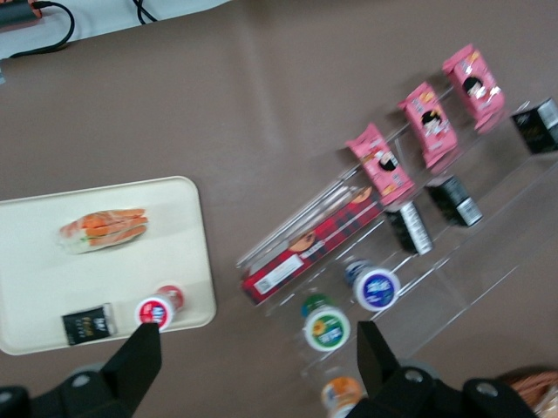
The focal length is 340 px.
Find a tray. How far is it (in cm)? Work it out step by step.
Pixel: (35, 271)
Endpoints: (88, 189), (110, 339)
Apparent size = sqrt((110 - 88)^2 + (339 - 189)^2) = 152 px
Physical size: about 26.2 cm
Depth = focal length * physical size / apparent size = 340 * 26.2 / 152 = 58.6 cm
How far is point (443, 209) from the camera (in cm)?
48.9
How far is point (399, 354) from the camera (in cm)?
60.9
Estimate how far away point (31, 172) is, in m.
0.578
